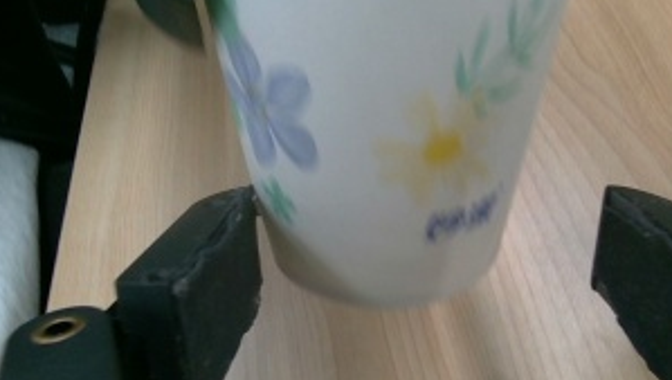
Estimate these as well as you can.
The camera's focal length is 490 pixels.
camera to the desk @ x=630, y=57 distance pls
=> The camera is 210 millimeters from the desk @ x=630, y=57.
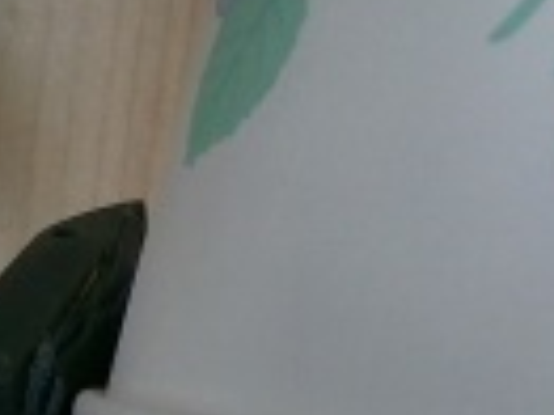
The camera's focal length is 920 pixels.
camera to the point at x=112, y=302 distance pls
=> The camera is 82 millimeters from the point at x=112, y=302.
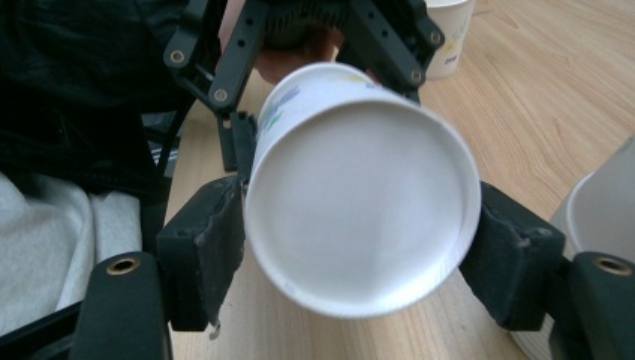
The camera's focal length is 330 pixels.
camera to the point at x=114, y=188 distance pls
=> The camera is 335 millimeters from the point at x=114, y=188.
